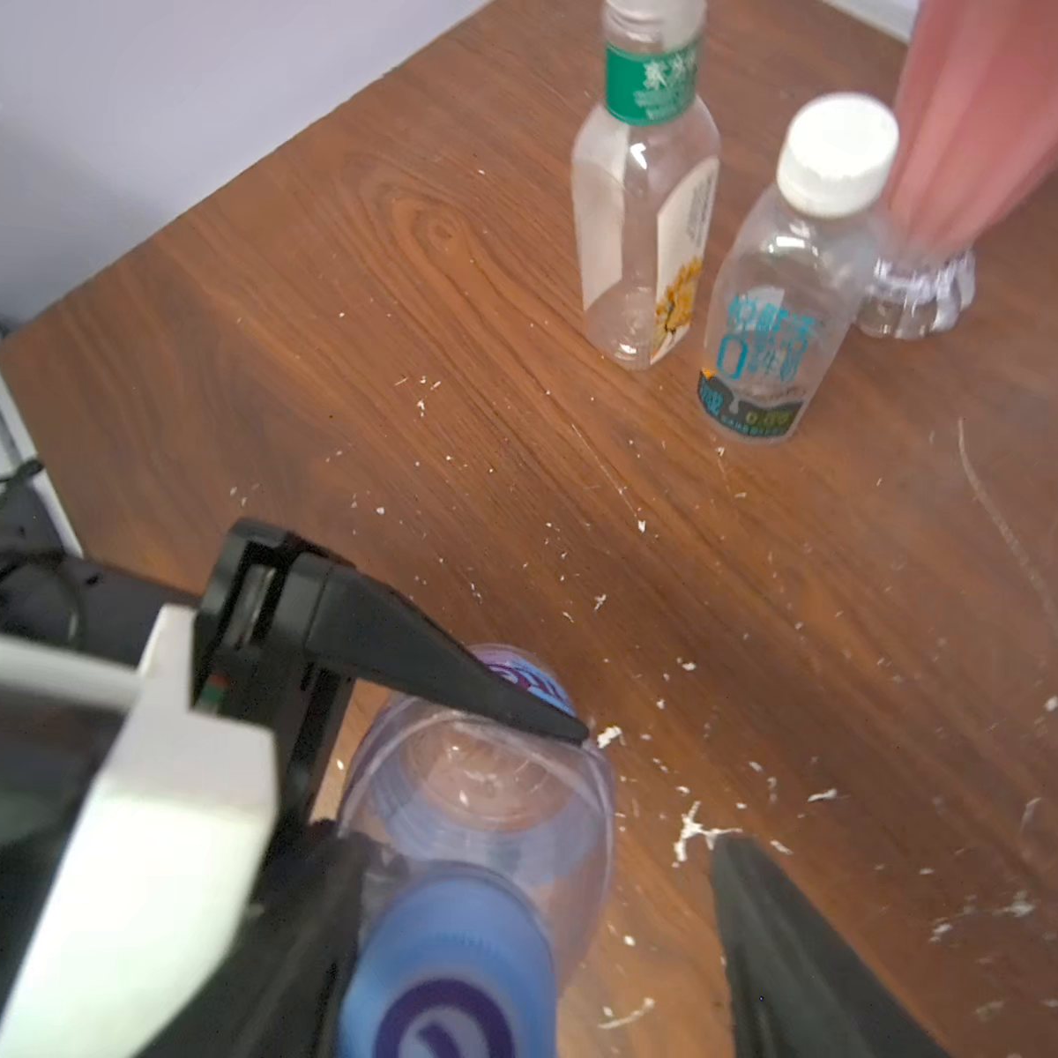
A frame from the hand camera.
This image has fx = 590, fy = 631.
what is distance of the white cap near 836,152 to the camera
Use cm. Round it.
I'd estimate 23 centimetres.
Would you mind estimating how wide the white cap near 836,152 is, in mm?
The white cap near 836,152: about 41 millimetres.
